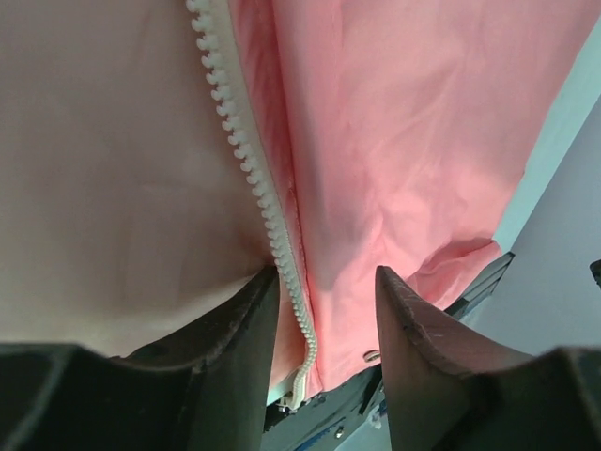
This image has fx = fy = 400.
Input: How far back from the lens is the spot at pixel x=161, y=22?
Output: 8 cm.
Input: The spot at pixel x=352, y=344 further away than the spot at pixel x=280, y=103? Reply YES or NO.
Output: YES.
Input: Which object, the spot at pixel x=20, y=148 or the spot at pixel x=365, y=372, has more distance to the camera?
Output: The spot at pixel x=365, y=372.
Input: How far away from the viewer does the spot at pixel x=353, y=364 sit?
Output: 22 cm.
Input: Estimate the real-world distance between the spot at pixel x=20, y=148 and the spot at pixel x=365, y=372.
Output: 30 cm.
